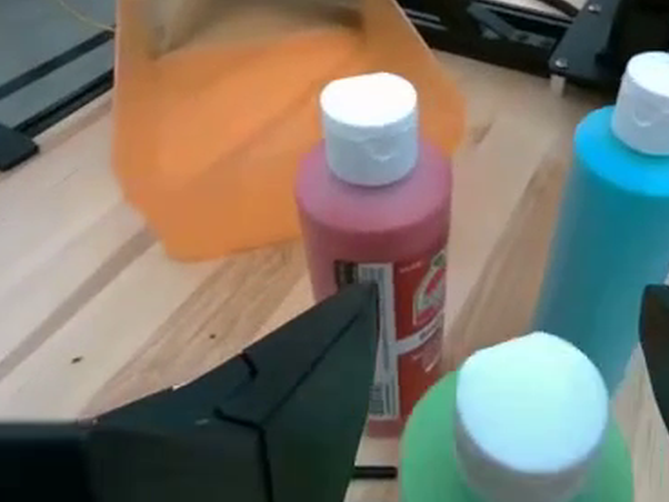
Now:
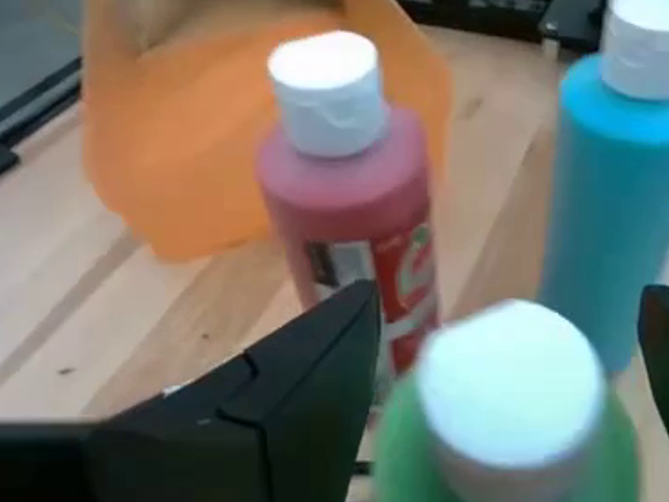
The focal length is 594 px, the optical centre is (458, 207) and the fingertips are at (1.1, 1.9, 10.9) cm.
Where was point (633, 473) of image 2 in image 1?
[627, 487]
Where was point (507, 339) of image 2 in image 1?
[530, 363]
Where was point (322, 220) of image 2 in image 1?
[353, 242]
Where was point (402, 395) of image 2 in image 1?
[428, 407]
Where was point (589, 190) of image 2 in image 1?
[595, 230]
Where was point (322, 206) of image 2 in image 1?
[354, 229]
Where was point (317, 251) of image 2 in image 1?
[345, 270]
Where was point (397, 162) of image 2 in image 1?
[425, 195]
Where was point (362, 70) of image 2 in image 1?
[404, 111]
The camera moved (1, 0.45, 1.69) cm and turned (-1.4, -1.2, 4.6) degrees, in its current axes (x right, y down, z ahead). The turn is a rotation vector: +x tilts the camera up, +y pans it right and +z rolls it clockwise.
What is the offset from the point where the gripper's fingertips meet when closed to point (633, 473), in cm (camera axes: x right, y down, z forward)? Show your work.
Match in image 1: (627, 487)
Lens distortion: small
Corrected for the turn = (627, 487) rotated by (1.4, 1.2, -4.6) degrees = (660, 456)
Parallax in x = 660 - 633 = 27 px
Pixels from centre = 660 - 458 = 202 px
Depth = (focal length * move right - pixels from centre * move ahead) / parallax = (594 * 1 - 202 * 1.69) / 27 = (594 - 341.38) / 27 = 252.62 / 27 = 9.4 cm
Right of the camera = (x - centre x) * depth / focal length = (633 - 458) * 9.4 / 594 = 2.8 cm
Down from the camera = (y - centre y) * depth / focal length = (473 - 207) * 9.4 / 594 = 4.2 cm
From the fingertips = (right, down, depth) - fingertips = (2.8, 4.2, 9.4) - (1.1, 1.9, 10.9) = (1.7, 2.3, -1.5) cm
Between the fingers? maybe
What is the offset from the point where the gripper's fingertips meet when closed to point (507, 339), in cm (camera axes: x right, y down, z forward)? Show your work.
Match in image 1: (530, 363)
Lens distortion: small
Corrected for the turn = (530, 363) rotated by (1.4, 1.2, -4.6) degrees = (554, 341)
Parallax in x = 554 - 507 = 47 px
Pixels from centre = 554 - 458 = 96 px
Depth = (focal length * move right - pixels from centre * move ahead) / parallax = (594 * 1 - 96 * 1.69) / 47 = (594 - 162.24) / 47 = 431.76 / 47 = 9.2 cm
Right of the camera = (x - centre x) * depth / focal length = (507 - 458) * 9.2 / 594 = 0.8 cm
Down from the camera = (y - centre y) * depth / focal length = (339 - 207) * 9.2 / 594 = 2.0 cm
From the fingertips = (right, down, depth) - fingertips = (0.8, 2.0, 9.2) - (1.1, 1.9, 10.9) = (-0.3, 0.1, -1.7) cm
Between the fingers? yes
